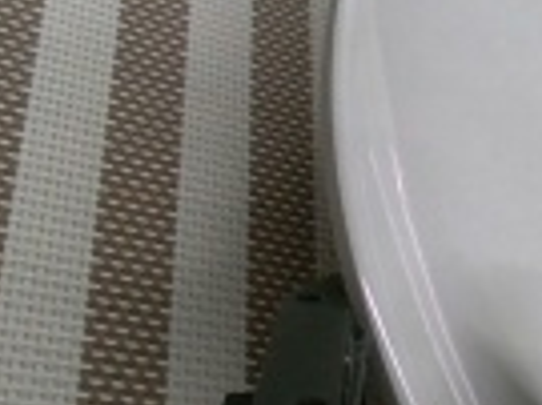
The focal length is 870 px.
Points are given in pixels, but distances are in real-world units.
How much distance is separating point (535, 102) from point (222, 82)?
0.05 meters

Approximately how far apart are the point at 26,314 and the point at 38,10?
5.1 cm

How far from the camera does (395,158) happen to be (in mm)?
117

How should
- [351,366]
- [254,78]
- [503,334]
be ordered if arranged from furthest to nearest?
[254,78]
[503,334]
[351,366]

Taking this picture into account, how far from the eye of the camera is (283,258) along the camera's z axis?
0.14 meters

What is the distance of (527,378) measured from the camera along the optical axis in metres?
0.11

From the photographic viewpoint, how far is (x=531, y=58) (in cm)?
15.9

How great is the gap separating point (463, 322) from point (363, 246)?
22mm

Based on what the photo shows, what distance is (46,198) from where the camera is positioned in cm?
12.8

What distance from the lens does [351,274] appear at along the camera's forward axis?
0.09 metres

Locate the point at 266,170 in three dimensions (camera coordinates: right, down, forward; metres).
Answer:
(0.000, -0.005, 0.145)

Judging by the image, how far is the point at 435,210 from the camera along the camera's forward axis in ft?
0.39

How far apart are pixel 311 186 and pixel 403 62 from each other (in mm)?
27

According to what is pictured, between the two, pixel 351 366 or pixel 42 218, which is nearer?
pixel 351 366

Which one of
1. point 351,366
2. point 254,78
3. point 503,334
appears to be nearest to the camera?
point 351,366

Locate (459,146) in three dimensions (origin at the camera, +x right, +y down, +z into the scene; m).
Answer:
(0.029, -0.008, 0.131)

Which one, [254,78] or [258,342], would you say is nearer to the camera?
[258,342]

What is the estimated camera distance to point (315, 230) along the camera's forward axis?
14.3cm

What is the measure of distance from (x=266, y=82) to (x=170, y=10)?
20 mm

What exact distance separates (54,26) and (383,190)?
0.07 metres

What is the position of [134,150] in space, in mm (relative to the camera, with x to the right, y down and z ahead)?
(-20, -7, 137)

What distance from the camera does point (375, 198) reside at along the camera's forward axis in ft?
0.33

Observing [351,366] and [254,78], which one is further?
[254,78]
